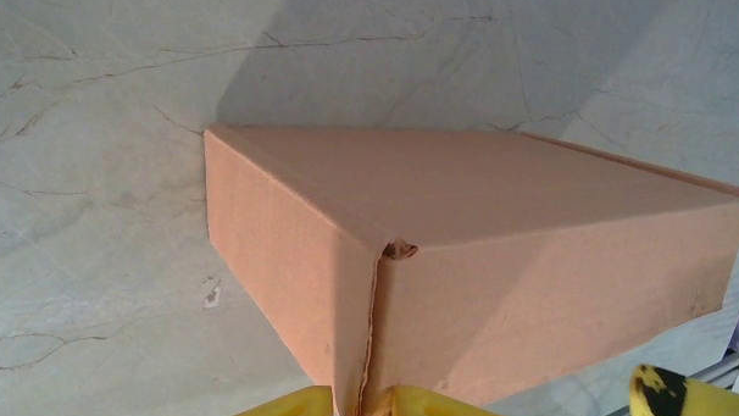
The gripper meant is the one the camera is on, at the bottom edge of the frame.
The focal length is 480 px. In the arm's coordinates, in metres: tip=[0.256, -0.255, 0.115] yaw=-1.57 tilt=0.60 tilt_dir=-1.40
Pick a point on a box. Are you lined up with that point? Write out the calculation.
Box: at (470, 266)
Going straight down, the gripper lands at: (363, 412)
Offset right in the picture ≈ 0.019 m
Offset up in the picture ≈ 0.028 m
Picture right, in the arm's axes = (cos(yaw), sin(yaw)) = (cos(-1.57), sin(-1.57)) = (0.001, -1.000)
Picture up, in the arm's axes = (-sin(yaw), cos(yaw)) = (1.000, 0.001)
Move = offset right × picture right + offset up × picture up = 0.019 × (0.001, -1.000) + 0.028 × (1.000, 0.001) = (0.028, -0.019) m
Goal = tip + move = (0.256, -0.255) + (0.028, -0.019) = (0.284, -0.274) m
Length of the move = √(0.028² + (-0.019)²) = 0.034 m
Lined up (within 0.02 m)? 0.034 ≥ 0.02, so no
